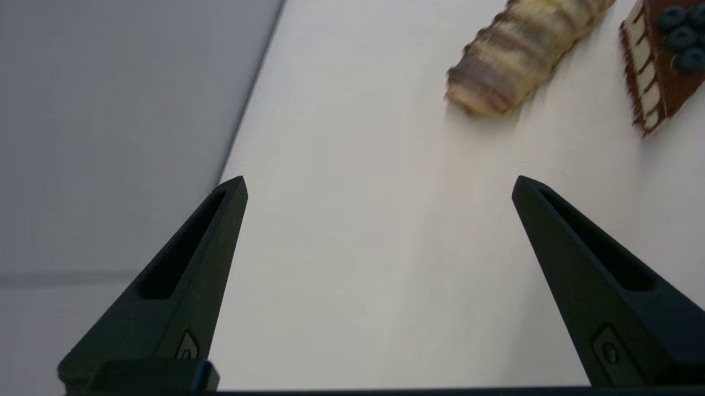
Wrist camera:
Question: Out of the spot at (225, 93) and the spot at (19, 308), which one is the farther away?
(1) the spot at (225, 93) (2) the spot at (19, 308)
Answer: 1

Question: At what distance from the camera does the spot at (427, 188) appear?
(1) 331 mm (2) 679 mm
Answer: 1

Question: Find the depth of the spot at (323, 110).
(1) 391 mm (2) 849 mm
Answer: 1

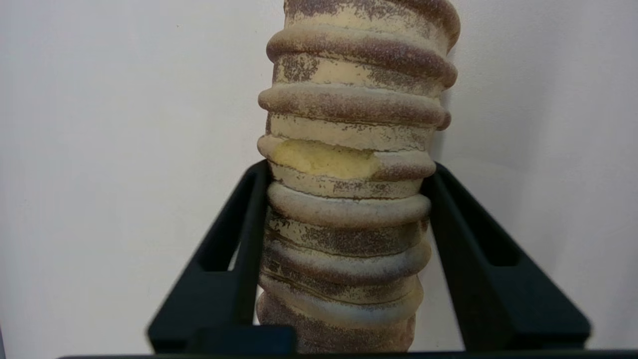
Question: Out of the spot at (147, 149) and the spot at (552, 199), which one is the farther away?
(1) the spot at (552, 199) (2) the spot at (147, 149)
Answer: 2

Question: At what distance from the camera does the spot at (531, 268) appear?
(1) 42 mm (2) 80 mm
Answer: 2

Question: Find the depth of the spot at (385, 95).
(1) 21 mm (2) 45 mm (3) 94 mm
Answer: 3

